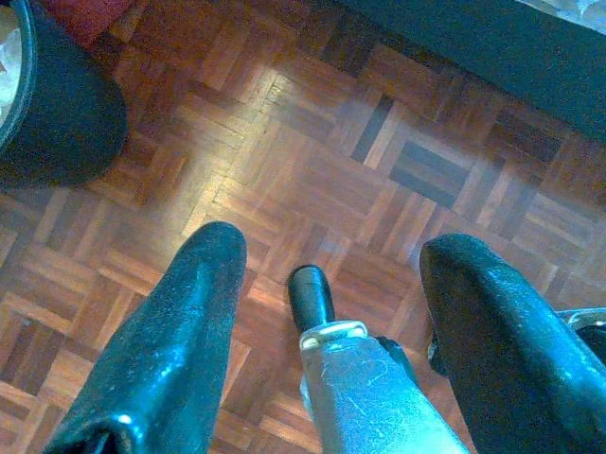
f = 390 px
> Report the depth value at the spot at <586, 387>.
approximately 53 millimeters
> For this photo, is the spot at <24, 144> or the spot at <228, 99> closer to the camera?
the spot at <24, 144>
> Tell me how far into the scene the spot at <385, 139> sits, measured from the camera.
approximately 656 millimeters
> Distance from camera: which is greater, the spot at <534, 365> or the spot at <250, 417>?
the spot at <250, 417>
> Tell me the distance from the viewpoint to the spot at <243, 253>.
approximately 103 millimeters
